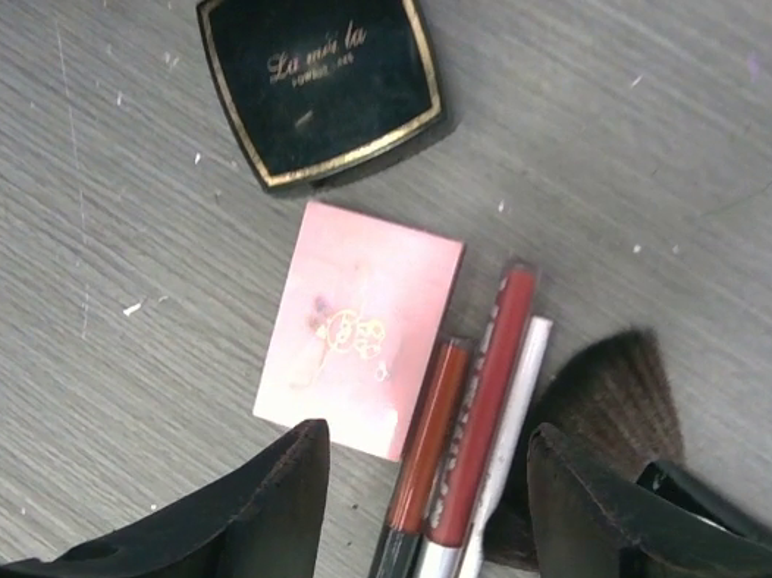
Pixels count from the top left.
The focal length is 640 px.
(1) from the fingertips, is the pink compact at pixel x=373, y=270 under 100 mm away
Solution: Yes.
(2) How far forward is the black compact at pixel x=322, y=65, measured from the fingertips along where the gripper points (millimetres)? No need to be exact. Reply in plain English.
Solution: 105 mm.
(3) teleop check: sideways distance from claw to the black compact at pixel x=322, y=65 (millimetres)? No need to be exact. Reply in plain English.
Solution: 31 mm left.
